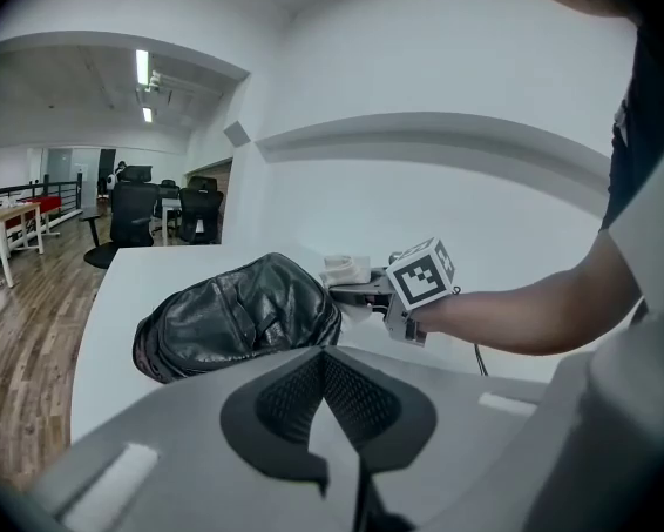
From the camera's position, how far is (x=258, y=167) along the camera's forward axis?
1.349m

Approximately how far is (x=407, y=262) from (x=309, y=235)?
3.232 feet

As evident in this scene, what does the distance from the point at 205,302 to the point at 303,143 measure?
4.076 feet

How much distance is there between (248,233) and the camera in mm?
1497

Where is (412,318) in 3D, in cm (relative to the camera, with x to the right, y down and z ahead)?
(11.7, 7.7, 24.3)

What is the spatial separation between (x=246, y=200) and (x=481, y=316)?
164.8cm

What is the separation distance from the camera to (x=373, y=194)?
0.840 m

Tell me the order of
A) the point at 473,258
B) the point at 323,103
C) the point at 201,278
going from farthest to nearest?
the point at 323,103 > the point at 473,258 > the point at 201,278

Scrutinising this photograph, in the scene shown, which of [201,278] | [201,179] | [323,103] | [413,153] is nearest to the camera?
[201,278]

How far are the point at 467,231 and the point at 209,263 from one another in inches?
38.47

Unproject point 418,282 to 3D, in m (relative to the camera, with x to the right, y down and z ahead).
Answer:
(0.107, 0.021, 0.210)

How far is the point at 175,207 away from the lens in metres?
1.766

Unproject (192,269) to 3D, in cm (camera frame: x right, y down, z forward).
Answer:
(-44.0, 1.3, 47.1)

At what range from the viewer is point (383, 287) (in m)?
0.254

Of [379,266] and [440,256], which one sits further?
[379,266]

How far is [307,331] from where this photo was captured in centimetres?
24.7

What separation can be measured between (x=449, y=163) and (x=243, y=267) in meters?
0.849

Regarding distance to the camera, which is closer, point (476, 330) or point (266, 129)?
point (476, 330)

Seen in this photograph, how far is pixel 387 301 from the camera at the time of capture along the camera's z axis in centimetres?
25.2

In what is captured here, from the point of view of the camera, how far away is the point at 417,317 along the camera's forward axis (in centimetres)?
23.8

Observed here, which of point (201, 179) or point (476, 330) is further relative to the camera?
point (201, 179)

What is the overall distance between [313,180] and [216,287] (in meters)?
0.969

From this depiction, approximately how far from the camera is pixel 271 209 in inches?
54.42
